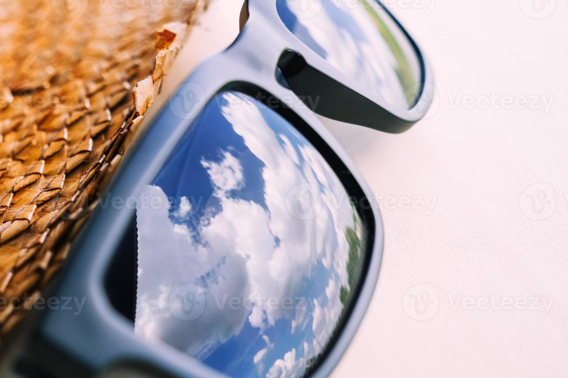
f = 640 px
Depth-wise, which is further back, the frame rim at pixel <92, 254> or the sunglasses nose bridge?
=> Looks like the sunglasses nose bridge.
